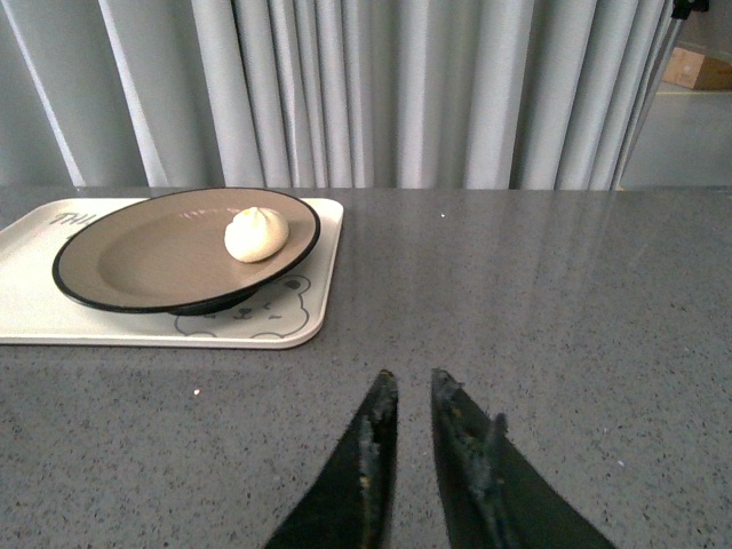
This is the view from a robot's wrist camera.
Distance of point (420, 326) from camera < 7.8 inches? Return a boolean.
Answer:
false
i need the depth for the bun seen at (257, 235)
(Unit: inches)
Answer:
16.0
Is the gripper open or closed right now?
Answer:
Slightly open
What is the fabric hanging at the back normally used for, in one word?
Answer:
Screening
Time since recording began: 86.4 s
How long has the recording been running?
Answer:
The recording has been running for 86.4 seconds.
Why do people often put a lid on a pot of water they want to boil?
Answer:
A lid keeps the heat in, so the water boils sooner.
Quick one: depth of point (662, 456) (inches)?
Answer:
10.7
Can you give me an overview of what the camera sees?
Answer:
A speckled grey surface stretches out in front of a pale grey curtain. On the left, a brown dish with a dark rim holds a small cream-coloured bun and rests on a cream tray with a cartoon animal face. Dark gripper fingers reach in from the bottom edge, and a cardboard box is partly visible at the top right.
